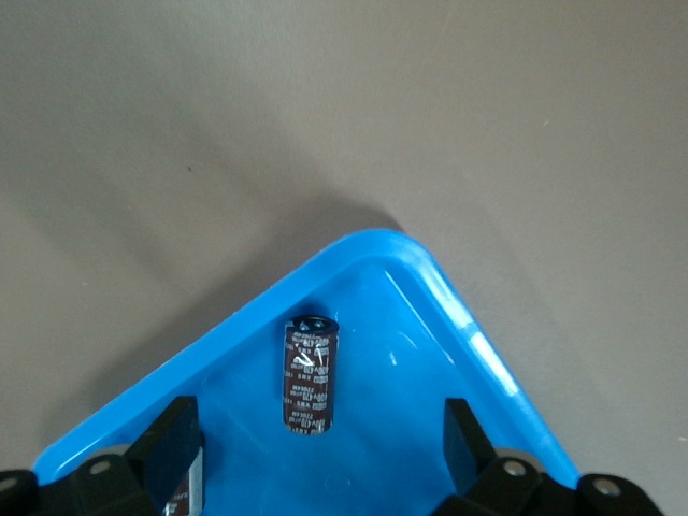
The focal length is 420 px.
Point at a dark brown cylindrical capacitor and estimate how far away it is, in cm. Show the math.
Location: (312, 338)
Edge pixels: (305, 434), (312, 316)
Apparent size = √((312 - 305)² + (434 - 316)²) = 118 px
Physical size ≈ 6.5 cm
Distance = focal length · physical size / apparent size = 420 · 6.5 / 118 = 23.1 cm
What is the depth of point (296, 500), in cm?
27.3
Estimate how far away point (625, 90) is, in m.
0.223
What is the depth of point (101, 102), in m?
0.213
